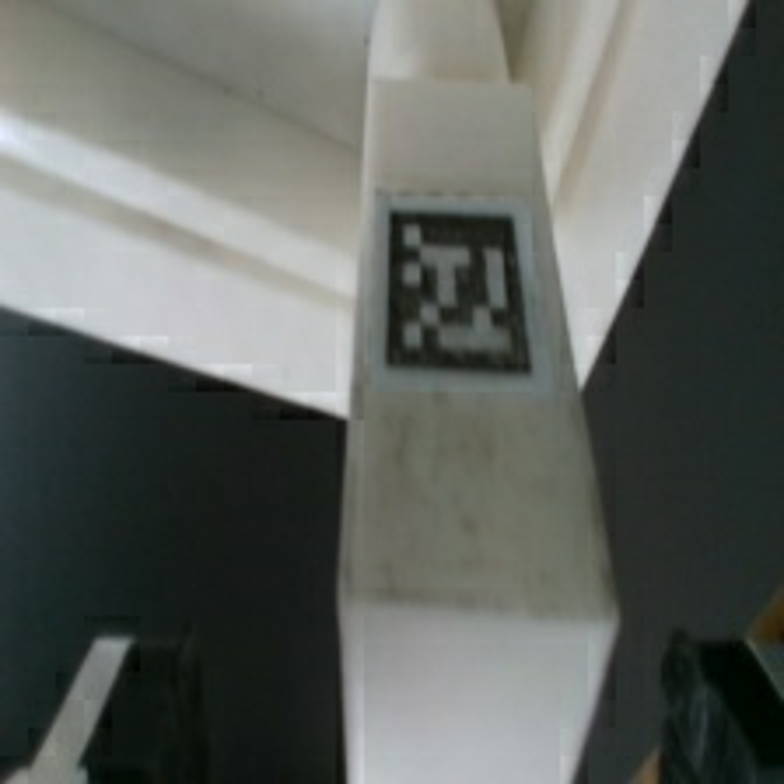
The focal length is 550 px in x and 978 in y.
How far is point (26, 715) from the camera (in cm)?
27.0
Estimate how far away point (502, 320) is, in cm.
8.0
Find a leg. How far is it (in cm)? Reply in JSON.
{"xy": [463, 456], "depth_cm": 6.9}
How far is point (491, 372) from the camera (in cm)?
7.6
